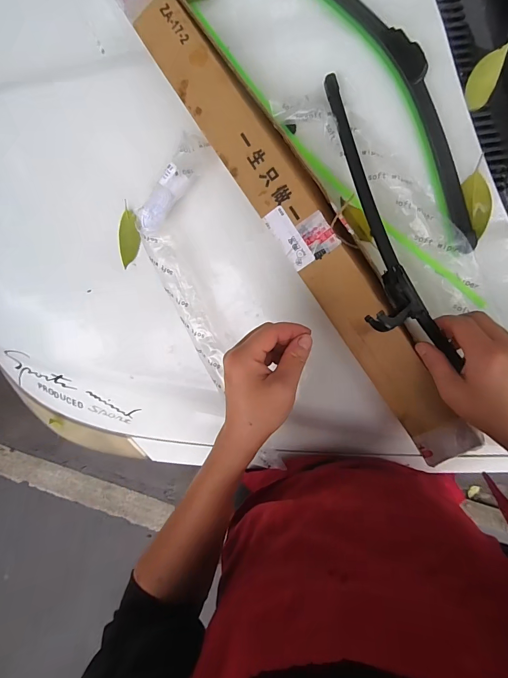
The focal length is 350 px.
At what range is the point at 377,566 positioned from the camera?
24.2cm

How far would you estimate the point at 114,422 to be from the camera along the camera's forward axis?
2.118 ft

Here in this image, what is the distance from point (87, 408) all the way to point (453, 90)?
0.730 metres

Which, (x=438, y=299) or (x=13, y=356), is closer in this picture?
(x=438, y=299)

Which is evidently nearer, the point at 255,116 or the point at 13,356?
the point at 255,116

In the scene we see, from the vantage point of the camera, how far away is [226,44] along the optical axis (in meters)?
0.437

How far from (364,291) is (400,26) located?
0.299 m

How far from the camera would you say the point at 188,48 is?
15.51 inches

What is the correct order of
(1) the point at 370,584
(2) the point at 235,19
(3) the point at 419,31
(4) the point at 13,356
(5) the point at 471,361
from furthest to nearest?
1. (4) the point at 13,356
2. (2) the point at 235,19
3. (3) the point at 419,31
4. (5) the point at 471,361
5. (1) the point at 370,584

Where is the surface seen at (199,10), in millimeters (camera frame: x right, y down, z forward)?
(-71, -430, 433)

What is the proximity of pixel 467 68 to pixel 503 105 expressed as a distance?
6.1 centimetres

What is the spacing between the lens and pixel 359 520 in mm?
297

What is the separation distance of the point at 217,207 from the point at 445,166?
27.5cm

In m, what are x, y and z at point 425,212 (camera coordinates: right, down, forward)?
(0.193, -0.143, 0.386)

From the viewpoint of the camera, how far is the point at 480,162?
15.21 inches

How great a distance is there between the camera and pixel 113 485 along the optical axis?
1659 mm

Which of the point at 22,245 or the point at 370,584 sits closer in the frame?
the point at 370,584

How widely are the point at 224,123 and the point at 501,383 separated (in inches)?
15.78

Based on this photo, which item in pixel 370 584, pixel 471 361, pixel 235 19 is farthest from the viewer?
pixel 235 19

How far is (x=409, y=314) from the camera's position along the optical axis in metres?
0.371

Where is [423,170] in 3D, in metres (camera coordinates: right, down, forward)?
(0.201, -0.200, 0.404)

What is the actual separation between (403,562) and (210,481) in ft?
0.554

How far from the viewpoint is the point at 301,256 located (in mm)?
400
